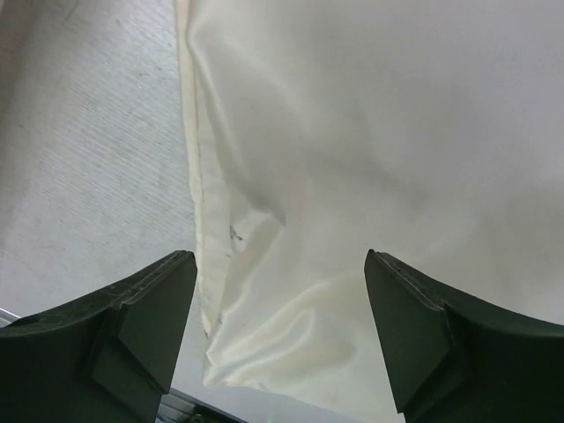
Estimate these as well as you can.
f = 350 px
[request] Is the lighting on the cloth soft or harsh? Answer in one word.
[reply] Soft
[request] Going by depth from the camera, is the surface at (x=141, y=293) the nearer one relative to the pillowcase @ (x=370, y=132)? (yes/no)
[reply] yes
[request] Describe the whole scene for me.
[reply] A large, pale piece of fabric with soft folds lies over a light grey surface and fills much of the view. Two black gripper fingers reach in from the lower left and lower right corners. A dark area shows at the bottom, near the edge of the cloth.
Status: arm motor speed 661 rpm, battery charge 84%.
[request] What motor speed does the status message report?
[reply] 661 rpm
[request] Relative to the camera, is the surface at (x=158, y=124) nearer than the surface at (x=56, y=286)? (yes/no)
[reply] yes
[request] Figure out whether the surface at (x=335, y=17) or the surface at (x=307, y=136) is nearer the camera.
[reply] Comparing the surface at (x=307, y=136) and the surface at (x=335, y=17), the smaller distance from the camera belongs to the surface at (x=335, y=17).
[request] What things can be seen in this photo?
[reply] A large pale cloth, a light grey surface under it, and two black gripper fingers are in view.
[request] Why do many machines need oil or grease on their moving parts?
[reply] Oil or grease reduces friction, so the parts move smoothly and wear out more slowly.
